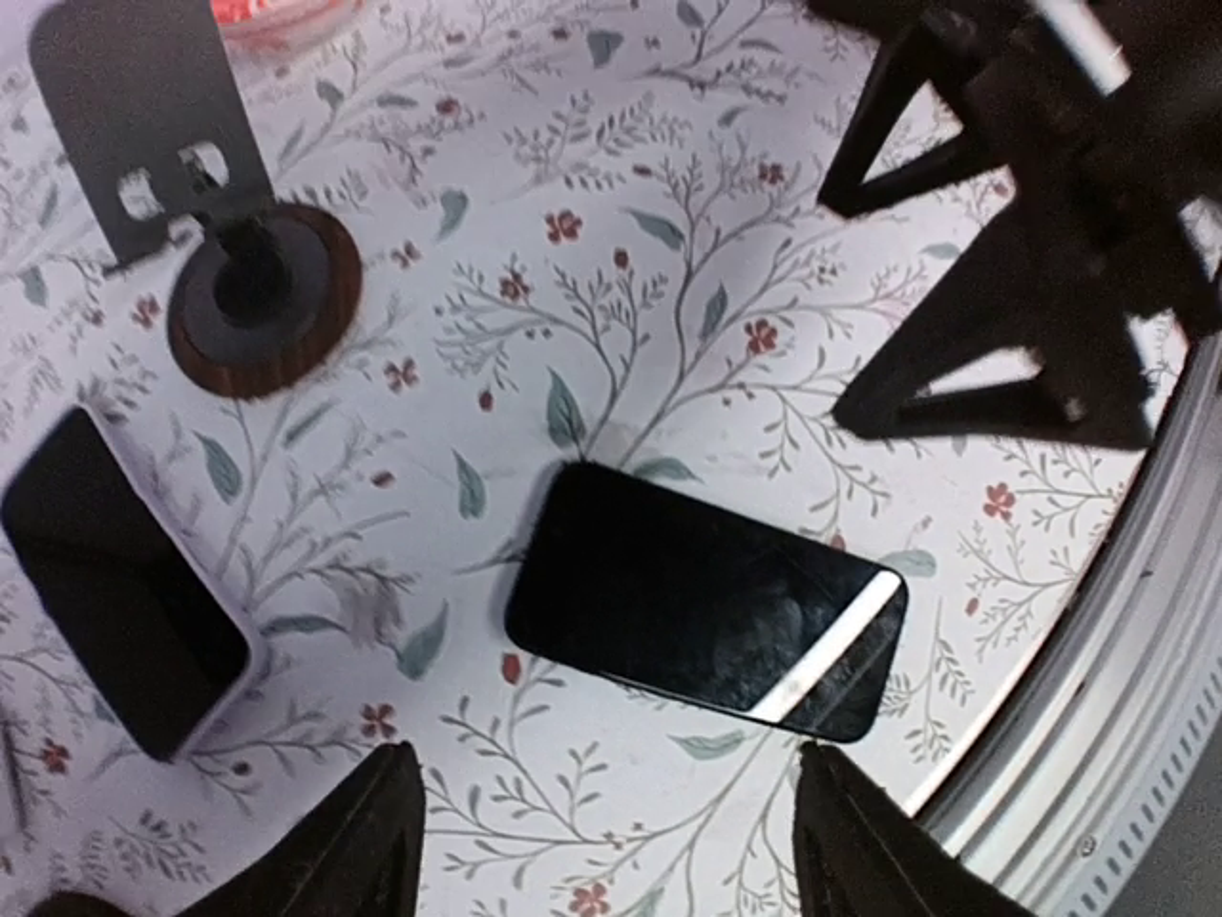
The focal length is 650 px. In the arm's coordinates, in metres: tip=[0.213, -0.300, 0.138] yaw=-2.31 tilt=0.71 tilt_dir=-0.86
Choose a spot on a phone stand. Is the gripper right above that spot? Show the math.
Phone stand: at (134, 75)
Going straight down, the gripper lands at: (572, 688)
Offset right in the image ≈ -0.147 m
Offset up in the image ≈ 0.180 m
Image right, in the arm's axes = (cos(yaw), sin(yaw)) = (cos(-2.31), sin(-2.31)) = (-0.674, -0.739)
Image up, in the arm's axes = (-sin(yaw), cos(yaw)) = (0.739, -0.674)
Move = offset right × image right + offset up × image up = -0.147 × (-0.674, -0.739) + 0.180 × (0.739, -0.674) = (0.232, -0.013) m
Goal = tip + move = (0.213, -0.300) + (0.232, -0.013) = (0.445, -0.313) m
Distance to move = √(0.232² + (-0.013)²) = 0.232 m
Lined up (within 0.02 m)? 0.232 ≥ 0.02, so no
